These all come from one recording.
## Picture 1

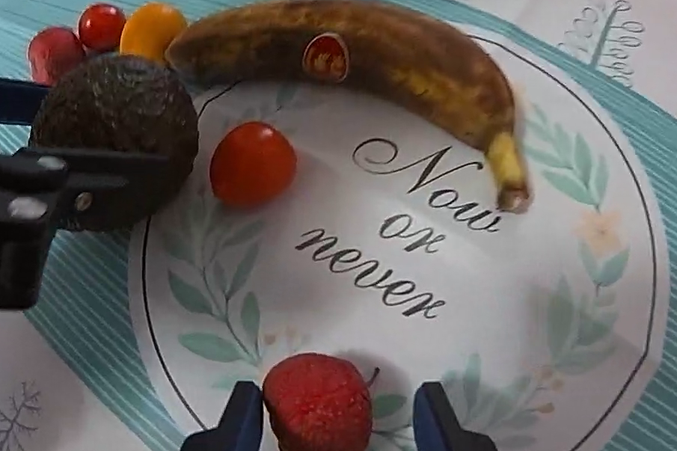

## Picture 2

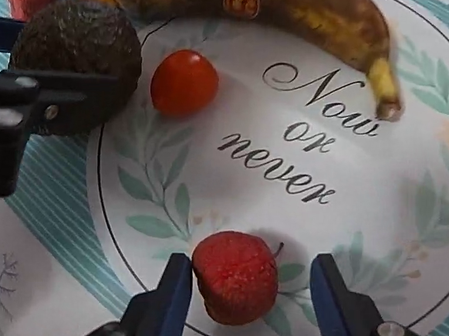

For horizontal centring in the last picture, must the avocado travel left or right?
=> right
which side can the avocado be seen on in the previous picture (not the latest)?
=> left
